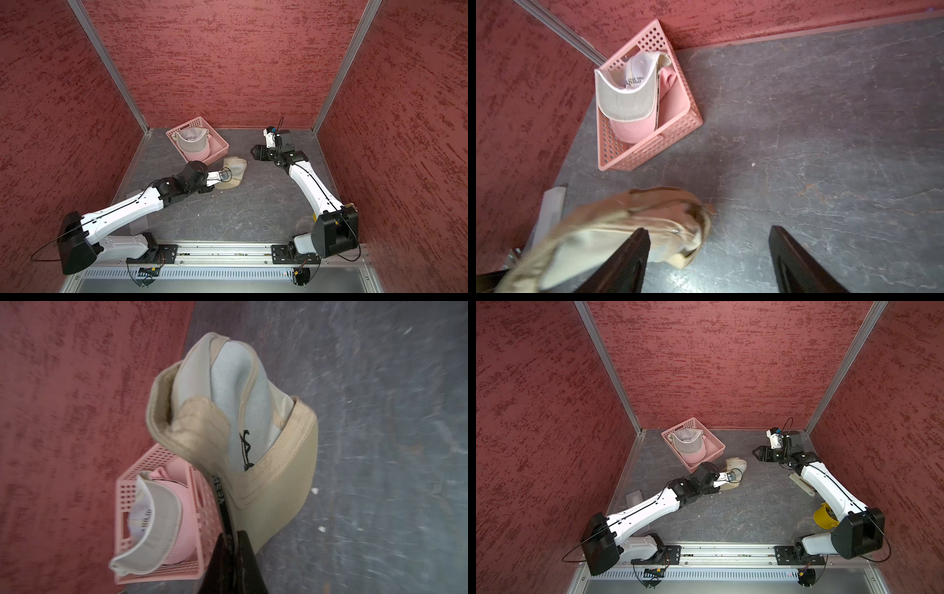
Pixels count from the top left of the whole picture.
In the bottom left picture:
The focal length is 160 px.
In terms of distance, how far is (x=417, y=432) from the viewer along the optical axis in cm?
18.7

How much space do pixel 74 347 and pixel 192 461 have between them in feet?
1.646

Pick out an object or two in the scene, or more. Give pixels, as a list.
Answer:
- tan cap (279, 483)

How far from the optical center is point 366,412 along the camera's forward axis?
0.716 feet

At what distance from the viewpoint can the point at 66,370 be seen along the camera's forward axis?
1.219ft

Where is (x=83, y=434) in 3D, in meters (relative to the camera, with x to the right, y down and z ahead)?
(-0.378, -0.029, 0.420)

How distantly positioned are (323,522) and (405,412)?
0.162 meters

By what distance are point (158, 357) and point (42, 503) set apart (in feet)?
1.511

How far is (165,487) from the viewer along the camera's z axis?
390mm

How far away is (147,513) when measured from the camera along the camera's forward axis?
42.3 cm

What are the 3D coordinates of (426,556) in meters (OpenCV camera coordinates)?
(0.202, 0.107, 0.170)

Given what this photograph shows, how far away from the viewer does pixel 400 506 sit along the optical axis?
187 mm

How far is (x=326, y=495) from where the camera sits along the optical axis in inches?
9.15

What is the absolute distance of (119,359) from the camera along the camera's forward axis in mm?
440

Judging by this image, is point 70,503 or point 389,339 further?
point 70,503

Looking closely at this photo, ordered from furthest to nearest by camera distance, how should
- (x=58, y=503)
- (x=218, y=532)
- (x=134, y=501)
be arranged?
(x=134, y=501) > (x=58, y=503) > (x=218, y=532)

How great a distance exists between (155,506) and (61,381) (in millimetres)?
341
